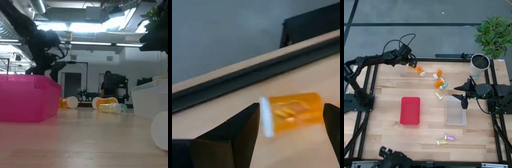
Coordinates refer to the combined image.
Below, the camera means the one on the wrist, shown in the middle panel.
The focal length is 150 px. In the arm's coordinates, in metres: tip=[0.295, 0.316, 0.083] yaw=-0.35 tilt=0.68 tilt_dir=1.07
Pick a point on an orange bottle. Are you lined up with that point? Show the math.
Orange bottle: at (291, 112)
Spot straight below the gripper: (282, 118)
Offset right in the picture ~ 0.009 m
Offset up in the picture ~ 0.007 m
Picture right, in the arm's axes = (cos(yaw), sin(yaw)) = (cos(-0.35), sin(-0.35)) = (0.939, -0.343)
Picture up, in the arm's axes = (-sin(yaw), cos(yaw)) = (0.343, 0.939)
Move = offset right * picture right + offset up * picture up = 0.009 * (0.939, -0.343) + 0.007 * (0.343, 0.939) = (0.011, 0.003) m
Target = tip + move = (0.295, 0.316) + (0.011, 0.003) = (0.306, 0.319) m
Distance to move = sqrt(0.011**2 + 0.003**2) = 0.011 m
Lined up (within 0.02 m)? 0.011 < 0.02, so yes
